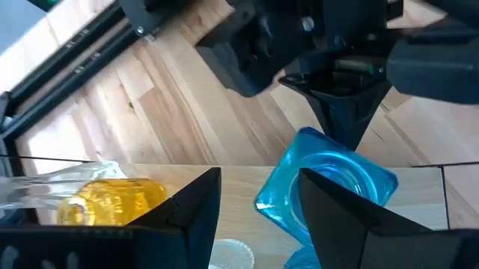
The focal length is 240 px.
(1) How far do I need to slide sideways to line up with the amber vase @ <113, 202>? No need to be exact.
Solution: 5 in to the left
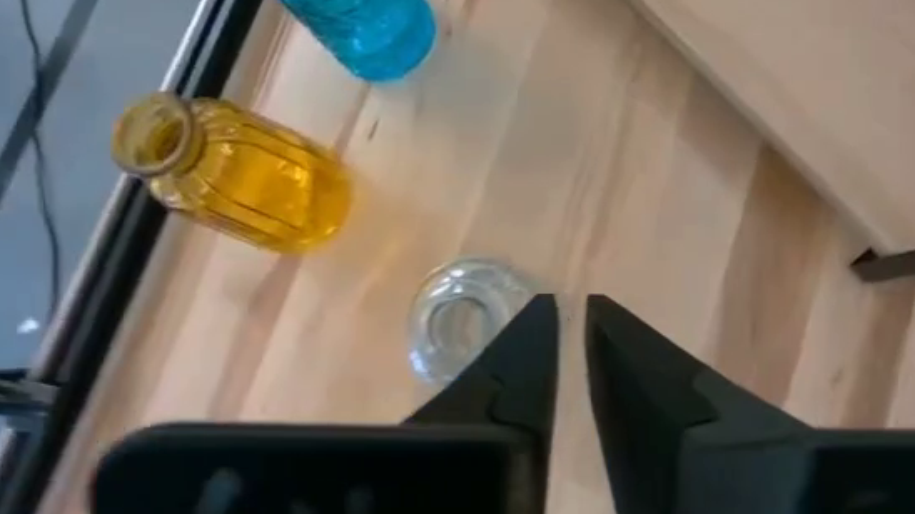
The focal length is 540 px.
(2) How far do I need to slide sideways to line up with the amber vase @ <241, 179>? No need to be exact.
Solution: 5 in to the left
